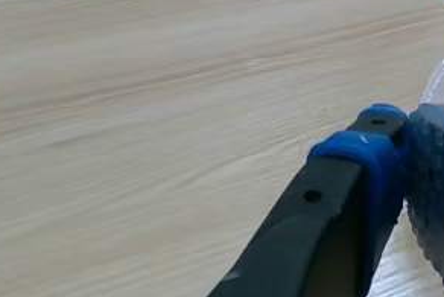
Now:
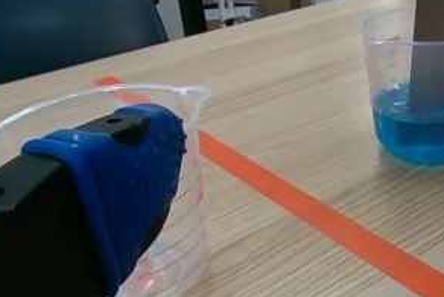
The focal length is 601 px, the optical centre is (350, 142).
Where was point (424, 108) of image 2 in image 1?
out of view
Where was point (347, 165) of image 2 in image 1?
out of view
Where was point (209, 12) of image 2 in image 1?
out of view
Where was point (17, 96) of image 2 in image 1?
out of view
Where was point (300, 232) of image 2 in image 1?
out of view
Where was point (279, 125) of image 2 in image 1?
out of view
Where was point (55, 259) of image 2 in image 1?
on the gripper
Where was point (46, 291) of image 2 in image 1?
on the gripper
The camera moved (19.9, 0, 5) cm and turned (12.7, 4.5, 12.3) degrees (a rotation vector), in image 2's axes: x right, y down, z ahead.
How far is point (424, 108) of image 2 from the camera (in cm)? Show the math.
In image 1: out of view, so can't triangulate
Depth by eye ≈ 36.3 cm
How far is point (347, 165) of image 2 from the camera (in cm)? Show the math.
In image 1: out of view, so can't triangulate
Depth by eye ≈ 39.6 cm
